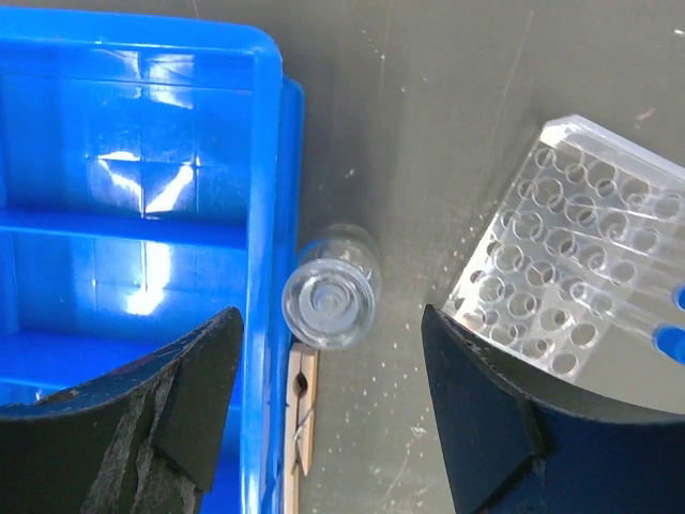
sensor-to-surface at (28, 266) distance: 26.9 cm
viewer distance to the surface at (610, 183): 21.0 cm
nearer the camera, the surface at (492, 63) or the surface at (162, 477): the surface at (162, 477)
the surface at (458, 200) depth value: 24.6 cm
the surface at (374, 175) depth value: 24.6 cm
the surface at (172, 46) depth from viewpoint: 15.9 cm
